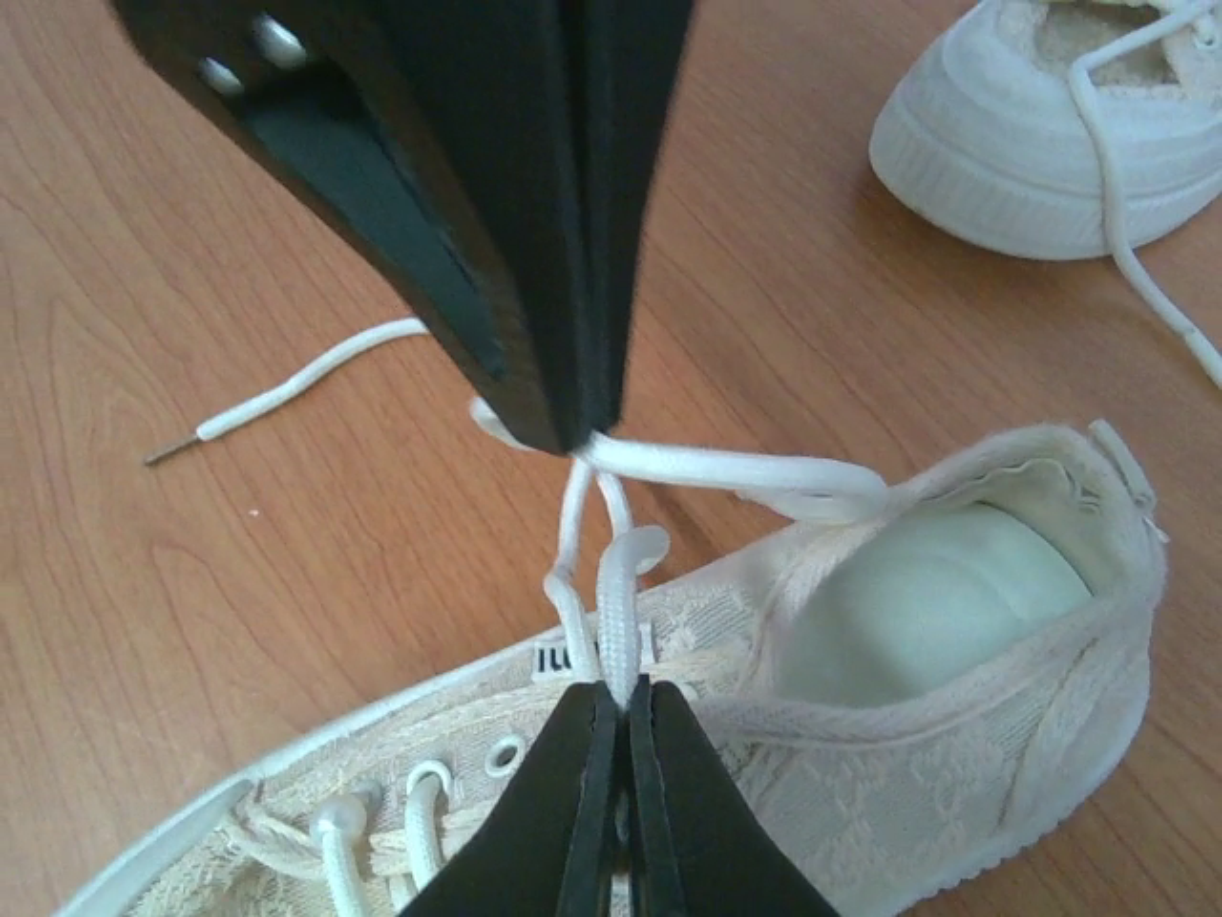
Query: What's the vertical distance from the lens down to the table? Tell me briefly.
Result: The camera is at 8.0 in.
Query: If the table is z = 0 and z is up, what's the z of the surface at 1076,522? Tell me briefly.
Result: Its height is 2.8 in.
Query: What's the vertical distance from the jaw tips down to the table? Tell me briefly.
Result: The drop is 4.1 in.
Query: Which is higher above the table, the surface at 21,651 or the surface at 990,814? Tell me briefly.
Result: The surface at 990,814 is higher.
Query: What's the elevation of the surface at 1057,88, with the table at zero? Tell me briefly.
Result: It's 2.1 in up.
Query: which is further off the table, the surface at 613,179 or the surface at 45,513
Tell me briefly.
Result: The surface at 613,179 is higher.
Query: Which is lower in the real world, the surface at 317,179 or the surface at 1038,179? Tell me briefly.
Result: It's the surface at 1038,179.
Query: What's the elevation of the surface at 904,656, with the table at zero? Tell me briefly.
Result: It's 2.1 in up.
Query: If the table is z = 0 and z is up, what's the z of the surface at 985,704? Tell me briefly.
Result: It's 2.9 in up.
